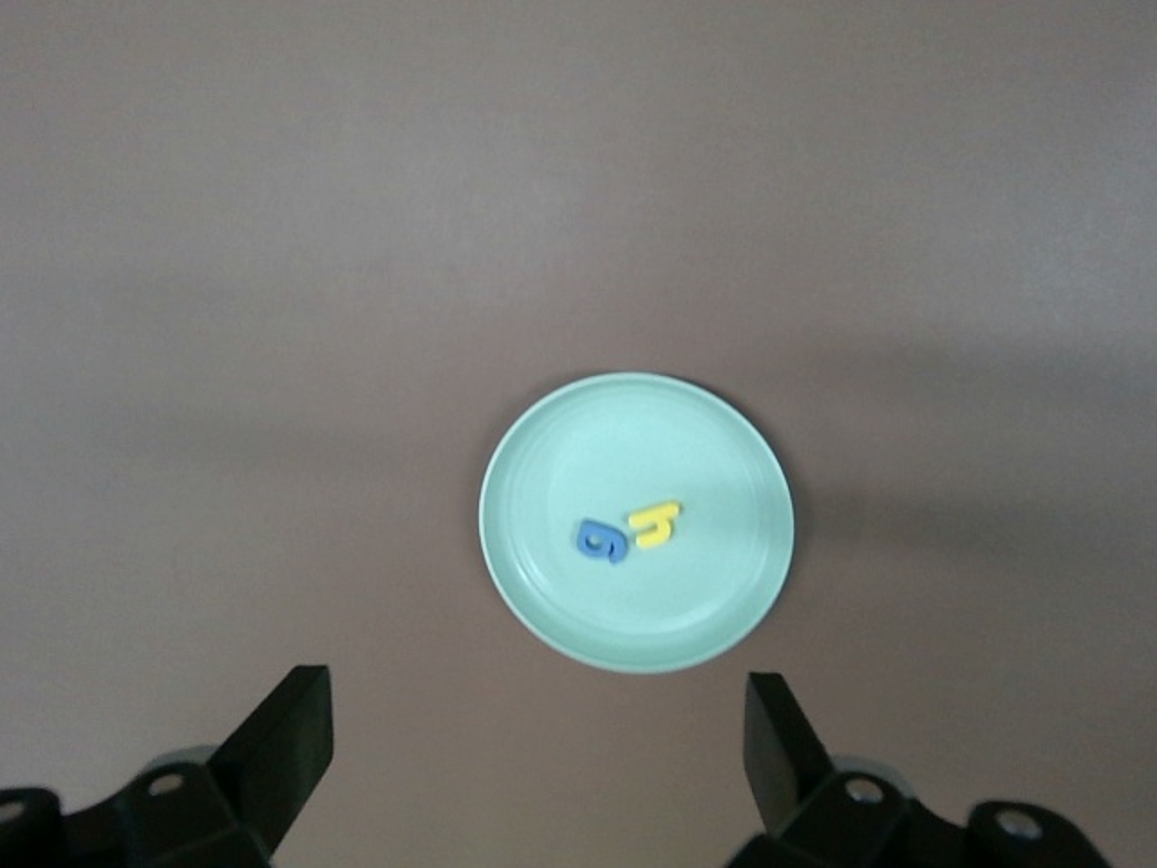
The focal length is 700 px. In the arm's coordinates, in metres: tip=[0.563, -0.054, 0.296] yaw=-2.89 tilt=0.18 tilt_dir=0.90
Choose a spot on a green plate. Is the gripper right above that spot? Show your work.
Green plate: pixel (617, 443)
Spot straight below the gripper: (633, 448)
Error right in the image ≈ -0.011 m
Error up in the image ≈ 0.003 m
Image right, in the arm's axes = (cos(yaw), sin(yaw)) = (cos(-2.89), sin(-2.89)) = (-0.969, -0.249)
Image up, in the arm's axes = (-sin(yaw), cos(yaw)) = (0.249, -0.969)
Move = error right × image right + error up × image up = -0.011 × (-0.969, -0.249) + 0.003 × (0.249, -0.969) = (0.011, 0.000) m
Goal = tip + move = (0.563, -0.054) + (0.011, 0.000) = (0.574, -0.054) m
Length of the move = √(0.011² + 0.000²) = 0.011 m
Lined up (within 0.02 m)? 0.011 < 0.02, so yes
